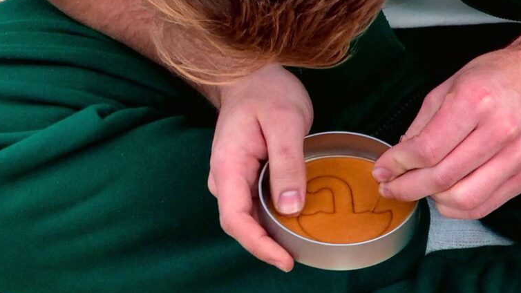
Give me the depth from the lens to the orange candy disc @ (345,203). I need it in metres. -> 0.648 m.
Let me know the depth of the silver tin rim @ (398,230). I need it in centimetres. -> 59.4 cm.
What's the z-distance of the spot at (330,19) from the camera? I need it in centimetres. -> 56.5 cm.
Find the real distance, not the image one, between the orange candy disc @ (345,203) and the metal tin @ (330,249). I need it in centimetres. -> 7.0 cm.
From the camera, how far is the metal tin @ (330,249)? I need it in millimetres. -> 582 mm.
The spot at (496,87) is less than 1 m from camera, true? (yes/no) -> Yes.
